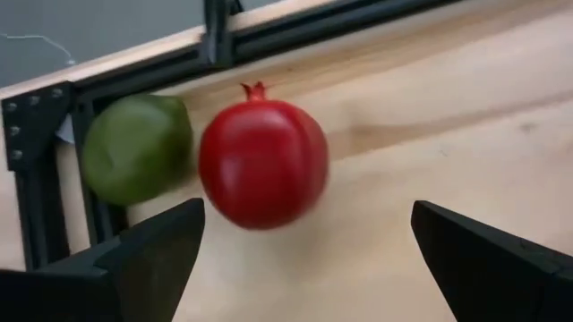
In the approach direction, what's the distance between the fingertips and the red pomegranate-like fruit at x=262, y=165? Answer: Approx. 55 millimeters
how far ahead along the gripper direction is the green fruit at x=139, y=147 Answer: Approx. 85 millimeters
Relative to the gripper, how far over to the left or right is the red pomegranate-like fruit at x=262, y=165? Answer: Left 25 millimeters
need to line up on the green fruit at x=139, y=147, how much each way Answer: Left 108 millimeters, up 1 millimeter
